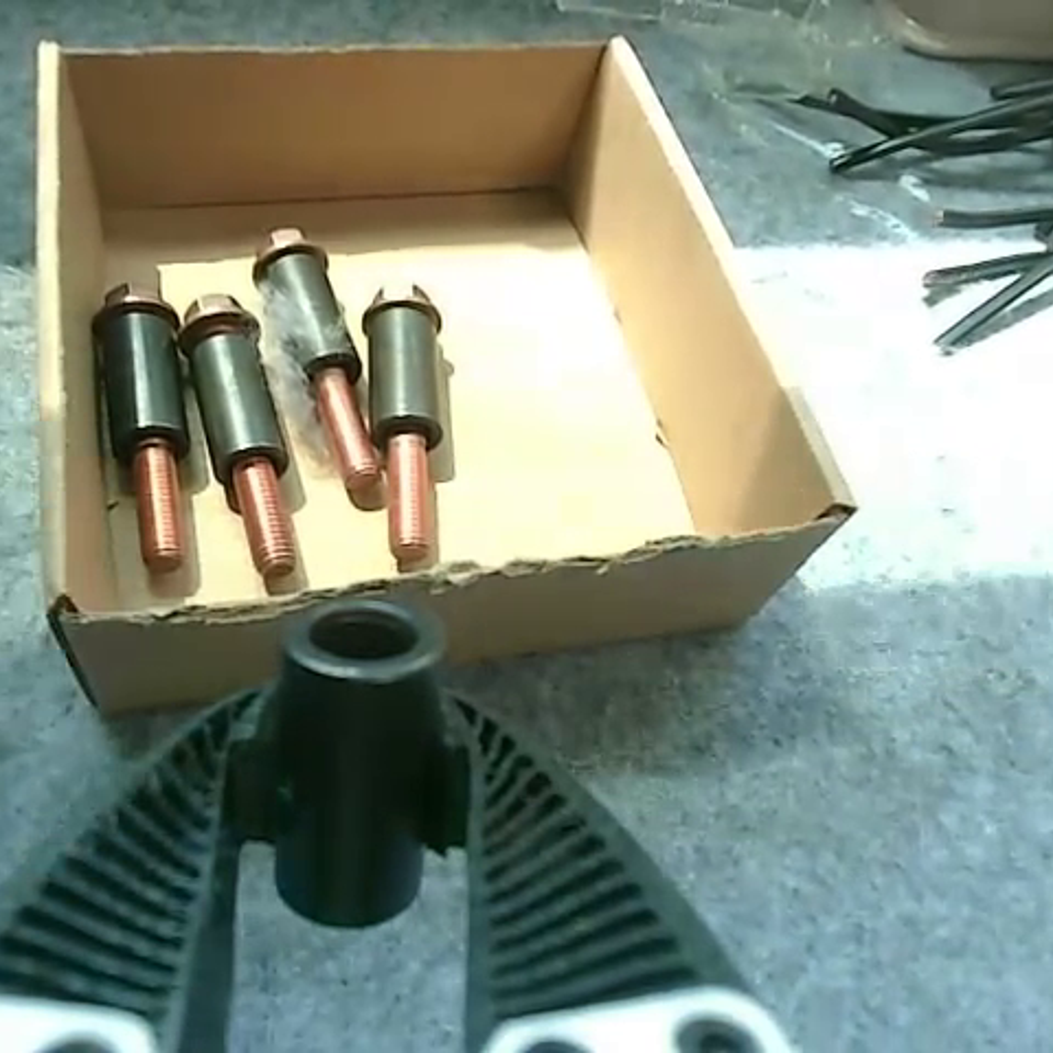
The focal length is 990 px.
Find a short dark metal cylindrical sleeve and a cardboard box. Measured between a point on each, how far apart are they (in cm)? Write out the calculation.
Short dark metal cylindrical sleeve: at (134, 334), depth ≈ 23.7 cm
Cardboard box: at (637, 477), depth ≈ 25.5 cm
Gap across the image ≈ 12.9 cm
Depth gap = 25.5 − 23.7 = 1.8 cm
Straight-line distance = √(gap across the image² + depth gap²) = √(12.9² + 1.8²) = 13.0 cm
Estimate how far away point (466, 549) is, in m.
0.238
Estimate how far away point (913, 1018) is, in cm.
19.5
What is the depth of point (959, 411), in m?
0.284
